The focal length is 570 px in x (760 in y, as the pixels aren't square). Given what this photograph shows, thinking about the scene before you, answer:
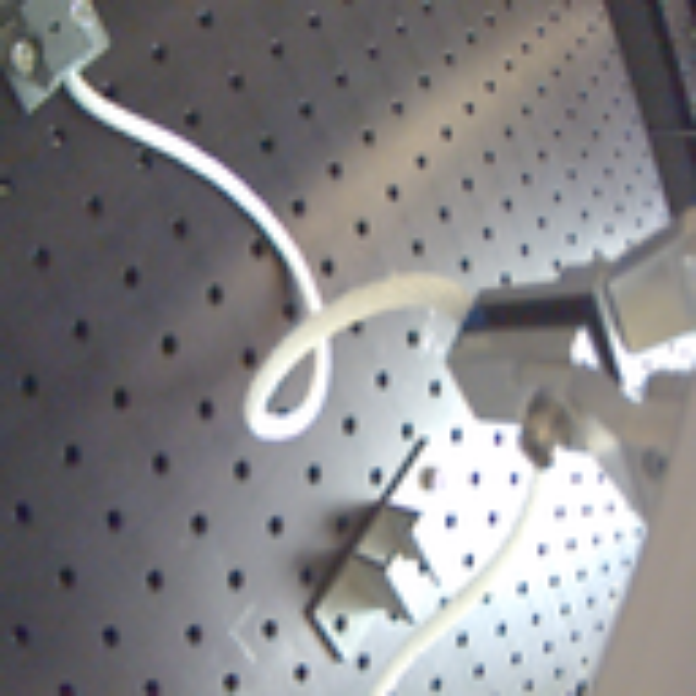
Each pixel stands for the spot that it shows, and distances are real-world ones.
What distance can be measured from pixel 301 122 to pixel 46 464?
0.152 meters

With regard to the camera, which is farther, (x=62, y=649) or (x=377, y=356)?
(x=377, y=356)

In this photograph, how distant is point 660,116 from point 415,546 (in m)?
0.850

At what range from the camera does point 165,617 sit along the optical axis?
0.209 meters

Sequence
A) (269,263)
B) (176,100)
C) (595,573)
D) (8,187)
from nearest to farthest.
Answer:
(8,187) → (176,100) → (269,263) → (595,573)

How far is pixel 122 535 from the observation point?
20.0cm

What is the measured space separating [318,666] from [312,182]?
0.166 m

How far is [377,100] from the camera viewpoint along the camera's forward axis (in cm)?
27.3

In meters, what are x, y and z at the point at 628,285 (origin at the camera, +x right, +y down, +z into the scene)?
(0.057, -0.010, 0.109)

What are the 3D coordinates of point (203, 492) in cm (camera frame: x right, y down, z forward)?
(-5.9, 4.2, 22.0)

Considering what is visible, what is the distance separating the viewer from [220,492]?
0.735ft

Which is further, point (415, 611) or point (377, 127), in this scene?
point (377, 127)

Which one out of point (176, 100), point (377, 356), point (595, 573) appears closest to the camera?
point (176, 100)

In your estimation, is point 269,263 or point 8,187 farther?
point 269,263

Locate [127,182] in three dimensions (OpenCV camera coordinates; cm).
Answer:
(-8.6, -4.9, 20.2)

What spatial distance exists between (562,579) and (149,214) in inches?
12.42

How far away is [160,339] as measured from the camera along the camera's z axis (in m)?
0.211

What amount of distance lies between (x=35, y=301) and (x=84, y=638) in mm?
96

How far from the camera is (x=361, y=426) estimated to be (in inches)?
10.45

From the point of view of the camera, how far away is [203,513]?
0.723 feet

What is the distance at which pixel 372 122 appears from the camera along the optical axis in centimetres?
27.1

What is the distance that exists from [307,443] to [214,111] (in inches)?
4.47

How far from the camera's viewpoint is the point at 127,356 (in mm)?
203
